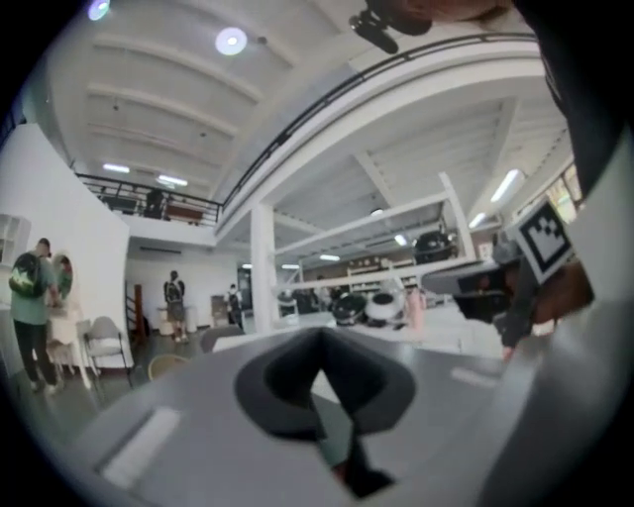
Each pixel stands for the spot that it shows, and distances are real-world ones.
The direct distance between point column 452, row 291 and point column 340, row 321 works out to four feet.
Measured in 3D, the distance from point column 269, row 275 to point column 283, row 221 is five feet.
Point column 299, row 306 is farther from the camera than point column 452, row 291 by six feet.
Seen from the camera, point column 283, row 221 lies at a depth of nine feet.
